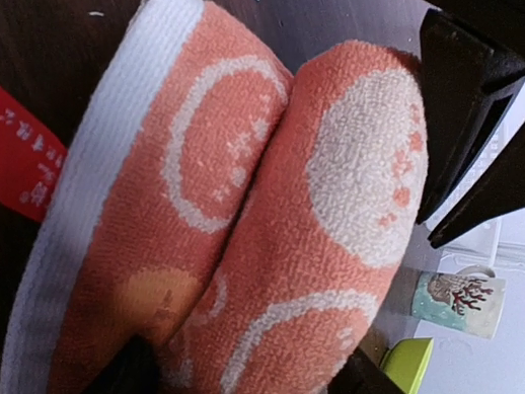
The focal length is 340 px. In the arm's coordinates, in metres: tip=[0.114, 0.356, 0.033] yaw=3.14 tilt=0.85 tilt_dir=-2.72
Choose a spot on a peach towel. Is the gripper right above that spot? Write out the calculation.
Peach towel: at (252, 329)
Going straight down, the gripper lands at: (175, 318)
Gap right in the image ≈ -0.014 m (as if seen from straight overhead; perspective puts the point's pixel right of the landing spot)
Gap up in the image ≈ 0.024 m (as if seen from straight overhead; perspective puts the point's pixel below the landing spot)
Image right, in the arm's axes = (cos(yaw), sin(yaw)) = (cos(3.14), sin(3.14)) = (-1.000, 0.002)
Image up, in the arm's axes = (-sin(yaw), cos(yaw)) = (-0.002, -1.000)
Move = gap right × image right + gap up × image up = -0.014 × (-1.000, 0.002) + 0.024 × (-0.002, -1.000) = (0.014, -0.024) m
Goal = tip + move = (0.114, 0.356) + (0.014, -0.024) = (0.128, 0.332) m
Distance to move = √(0.014² + (-0.024)²) = 0.028 m
Lined up (within 0.02 m)? 0.028 ≥ 0.02, so no
